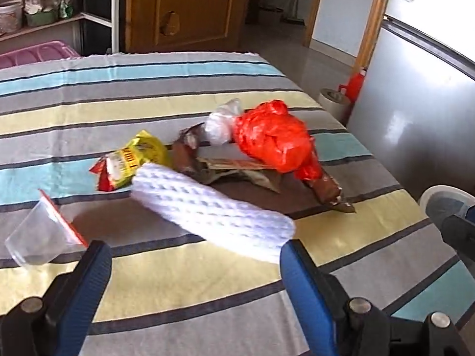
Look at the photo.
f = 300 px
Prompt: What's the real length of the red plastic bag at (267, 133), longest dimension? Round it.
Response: About 8 cm.

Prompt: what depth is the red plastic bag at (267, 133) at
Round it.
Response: About 22 cm.

